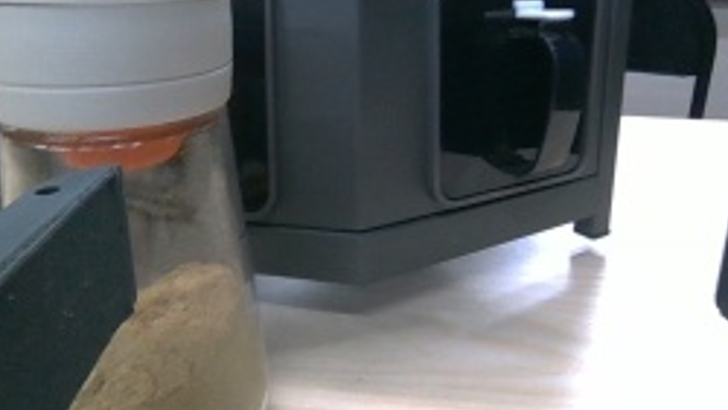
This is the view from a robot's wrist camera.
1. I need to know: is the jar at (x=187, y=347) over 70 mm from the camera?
Yep
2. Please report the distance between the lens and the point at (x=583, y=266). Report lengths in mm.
301 mm
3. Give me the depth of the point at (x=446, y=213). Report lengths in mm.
244 mm
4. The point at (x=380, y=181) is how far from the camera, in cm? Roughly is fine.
22 cm
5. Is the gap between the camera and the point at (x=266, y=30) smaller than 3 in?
Nope
